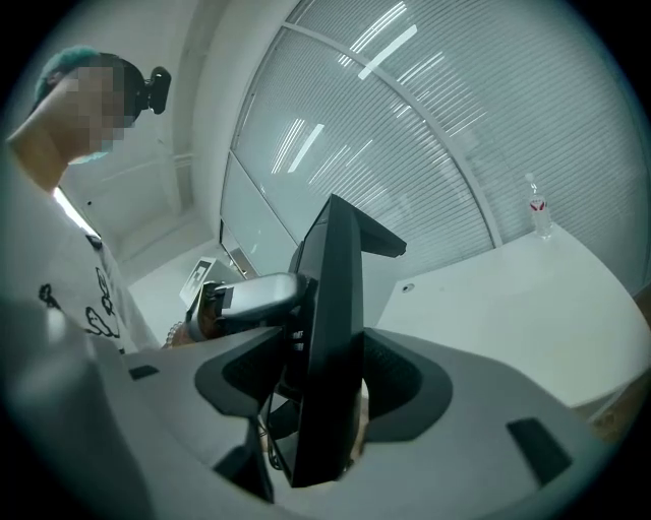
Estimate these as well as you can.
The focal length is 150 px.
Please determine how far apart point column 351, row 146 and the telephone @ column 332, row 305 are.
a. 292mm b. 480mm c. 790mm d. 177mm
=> c. 790mm
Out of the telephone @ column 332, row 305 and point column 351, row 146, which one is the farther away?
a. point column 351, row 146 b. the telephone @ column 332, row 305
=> a. point column 351, row 146
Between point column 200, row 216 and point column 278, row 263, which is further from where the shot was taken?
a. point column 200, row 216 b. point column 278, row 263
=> a. point column 200, row 216
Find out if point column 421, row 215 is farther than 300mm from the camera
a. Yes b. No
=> a. Yes
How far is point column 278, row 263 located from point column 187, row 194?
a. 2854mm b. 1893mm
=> a. 2854mm
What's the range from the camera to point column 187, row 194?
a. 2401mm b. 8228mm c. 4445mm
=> a. 2401mm
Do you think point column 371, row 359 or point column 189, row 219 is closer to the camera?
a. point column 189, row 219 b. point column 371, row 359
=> b. point column 371, row 359
